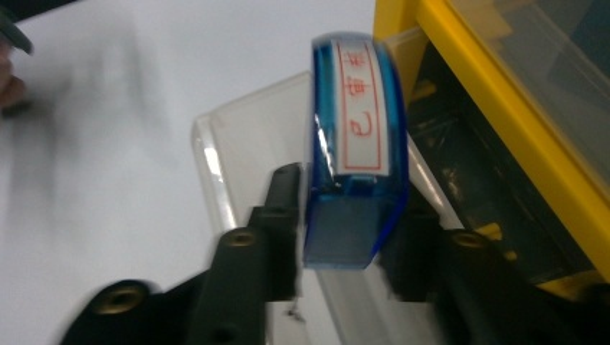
How far back from the lens is the blue tape dispenser at [356, 151]? 2.5 inches.
How far back from the lens is the surface at [333, 223]? 2.9 inches.
How far back from the lens is the surface at [84, 227]? 9.0 inches.
How far back from the lens is the surface at [99, 239]? 8.8 inches.
